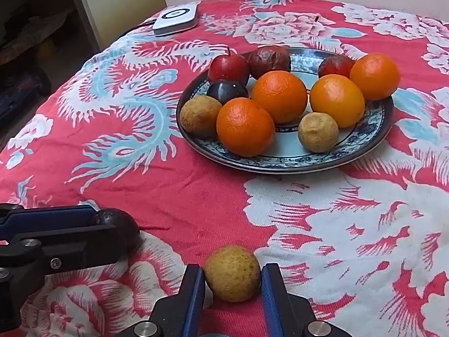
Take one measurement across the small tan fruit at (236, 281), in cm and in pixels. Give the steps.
True size ~ 2.5 cm
Edge pixels: (224, 246), (243, 302)
Apparent size = sqrt((243 - 224)**2 + (302 - 246)**2) = 59 px
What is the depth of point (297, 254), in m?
0.133
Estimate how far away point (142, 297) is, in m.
0.132
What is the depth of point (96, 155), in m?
0.207
